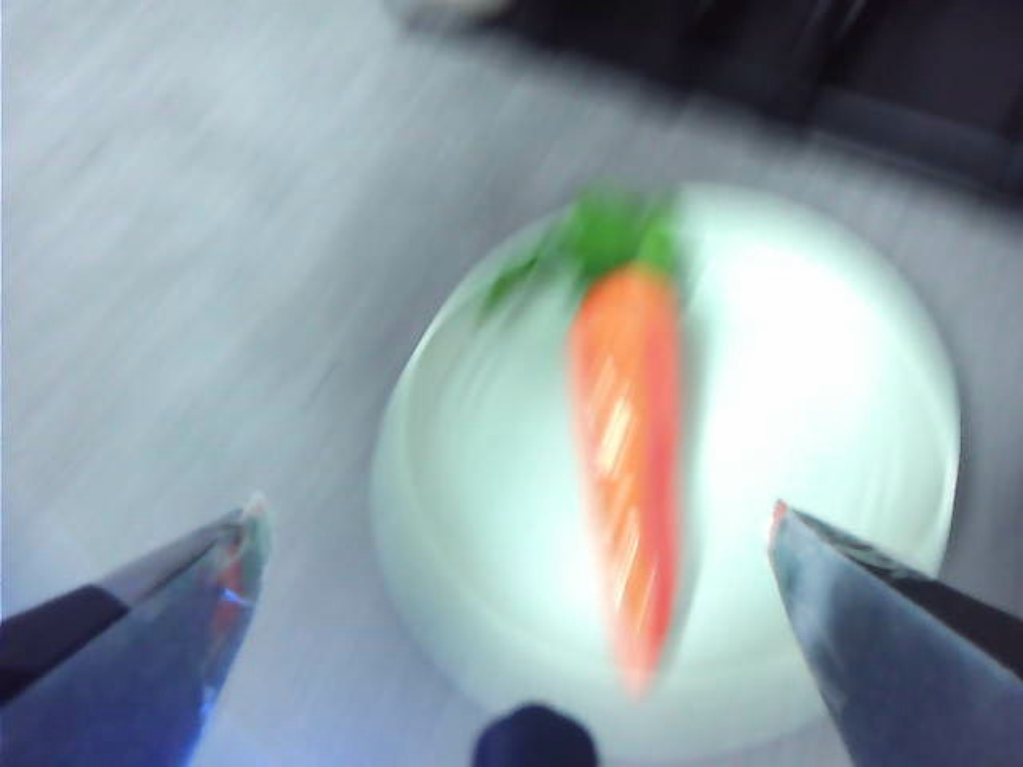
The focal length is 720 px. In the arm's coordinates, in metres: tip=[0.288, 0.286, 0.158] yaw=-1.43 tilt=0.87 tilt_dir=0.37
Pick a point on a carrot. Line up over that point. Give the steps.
Carrot: at (627, 433)
Going straight down, the gripper lands at: (621, 627)
Error right in the image ≈ 0.010 m
Error up in the image ≈ 0.057 m
Image right, in the arm's axes = (cos(yaw), sin(yaw)) = (cos(-1.43), sin(-1.43)) = (0.140, -0.990)
Image up, in the arm's axes = (-sin(yaw), cos(yaw)) = (0.990, 0.140)
Move = error right · image right + error up · image up = 0.010 · (0.140, -0.990) + 0.057 · (0.990, 0.140) = (0.058, -0.002) m
New position = tip + move = (0.288, 0.286) + (0.058, -0.002) = (0.346, 0.284) m
Length of the move = √(0.058² + (-0.002)²) = 0.058 m
Lined up already (within 0.02 m)? 0.058 ≥ 0.02, so no
